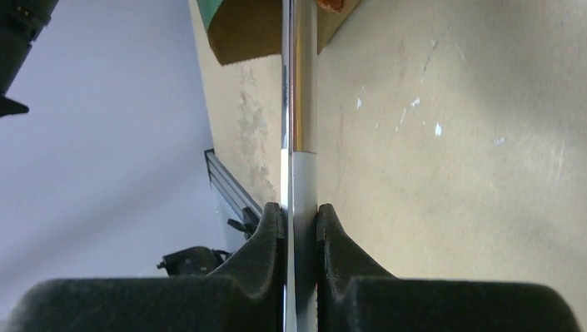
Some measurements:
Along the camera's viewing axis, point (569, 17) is 131 millimeters out.
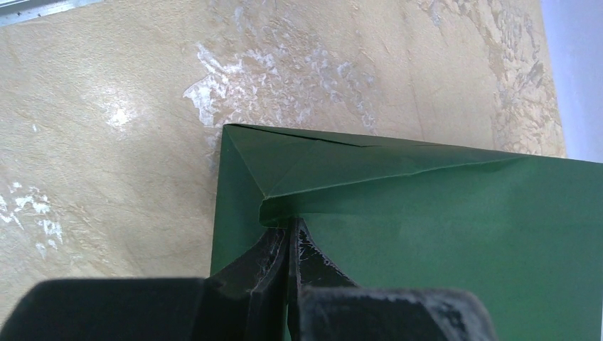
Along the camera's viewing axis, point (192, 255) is 170 millimeters out.
